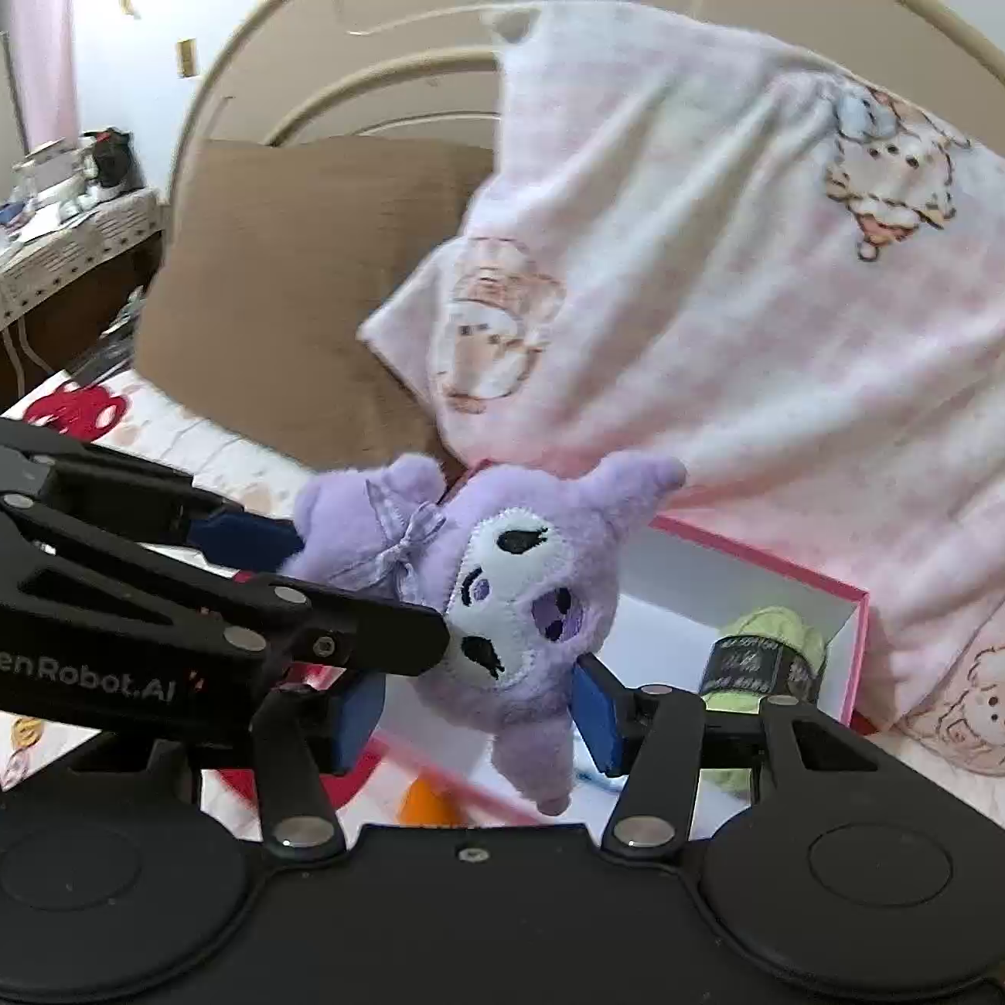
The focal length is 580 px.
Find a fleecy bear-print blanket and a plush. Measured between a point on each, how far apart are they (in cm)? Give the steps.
Fleecy bear-print blanket: at (722, 253), depth ≈ 29.1 cm
Plush: at (516, 556), depth ≈ 15.4 cm
Offset in the image plane ≈ 22.2 cm
Depth offset = 29.1 - 15.4 = 13.7 cm
Straight-line distance = √(offset in the image plane² + depth offset²) = √(22.2² + 13.7²) = 26.1 cm
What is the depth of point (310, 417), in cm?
53.9
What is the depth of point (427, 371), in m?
0.46
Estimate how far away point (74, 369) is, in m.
0.79
